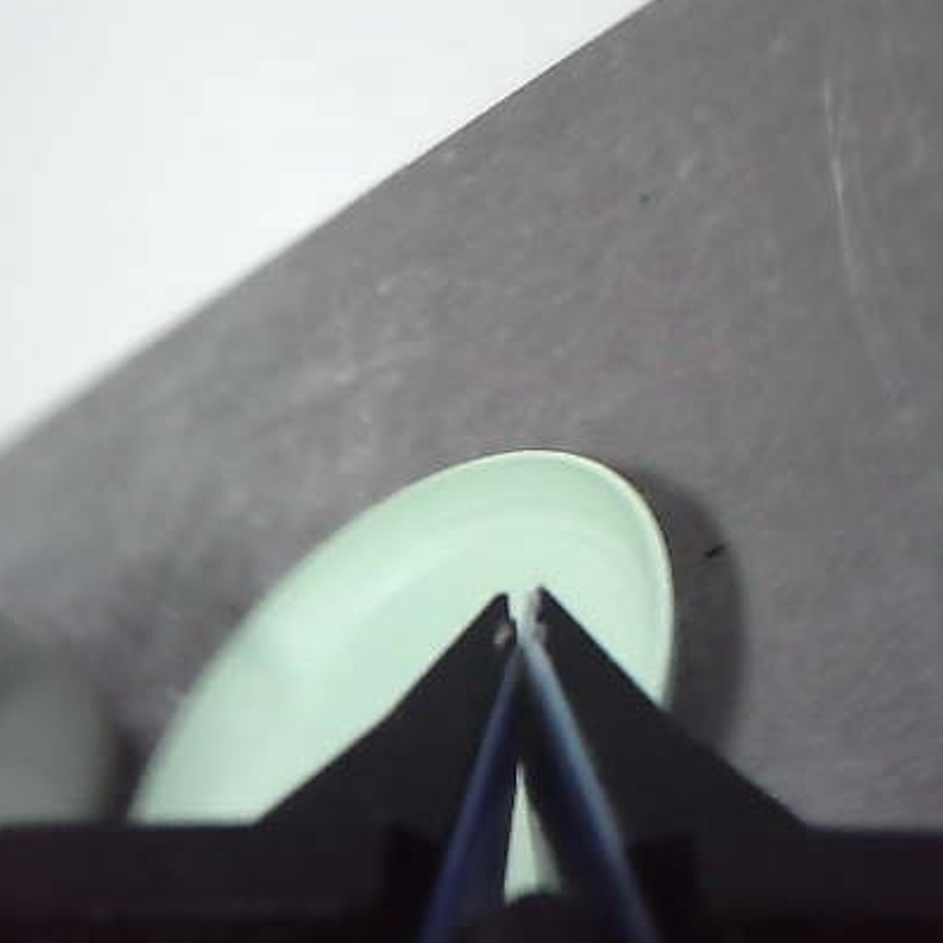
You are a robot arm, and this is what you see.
- the plate near (x=434, y=607) left-right relation to gripper: left
- the plate near (x=434, y=607) along-axis offset from the fingertips: 20 centimetres
